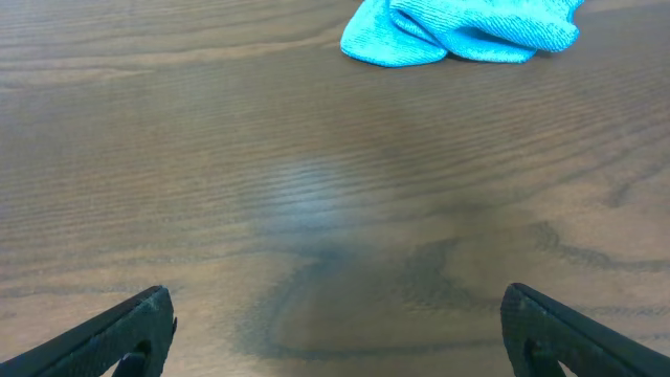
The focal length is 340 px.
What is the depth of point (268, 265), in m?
0.19
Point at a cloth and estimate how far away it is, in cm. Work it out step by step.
Position in the image: (403, 32)
Edge pixels: (343, 33), (578, 33)
Size in the image = 578 - 343 = 235 px
Real size ≈ 16.6 cm
Distance from the camera = focal length × real size / size in the image = 340 × 16.6 / 235 = 24.0 cm
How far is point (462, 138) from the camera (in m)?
0.23
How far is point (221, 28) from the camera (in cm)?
29.5
